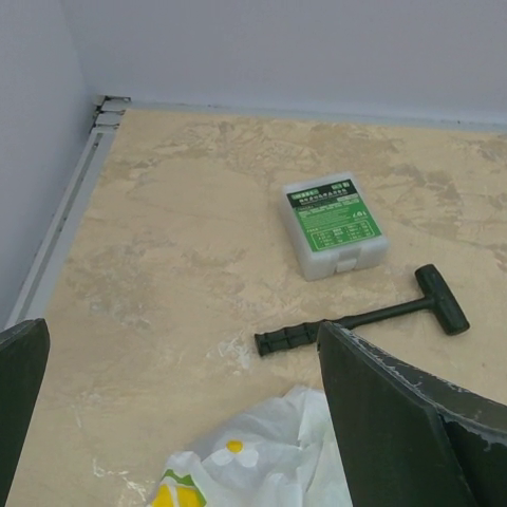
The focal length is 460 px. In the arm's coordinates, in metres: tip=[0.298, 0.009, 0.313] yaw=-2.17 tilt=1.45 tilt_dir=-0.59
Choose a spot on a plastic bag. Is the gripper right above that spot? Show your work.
Plastic bag: pixel (258, 454)
Going straight down, the gripper lands at: (219, 455)
Gap right in the picture ≈ 0.026 m
Gap up in the picture ≈ 0.002 m
Picture right, in the arm's axes = (cos(yaw), sin(yaw)) = (cos(-2.17), sin(-2.17)) = (-0.564, -0.826)
Picture up, in the arm's axes = (-sin(yaw), cos(yaw)) = (0.826, -0.564)
Move = gap right · picture right + gap up · picture up = 0.026 · (-0.564, -0.826) + 0.002 · (0.826, -0.564) = (-0.013, -0.023) m
Target = tip + move = (0.298, 0.009) + (-0.013, -0.023) = (0.285, -0.014) m
Distance to move = √((-0.013)² + (-0.023)²) = 0.026 m
Lined up (within 0.02 m)? 0.026 ≥ 0.02, so no
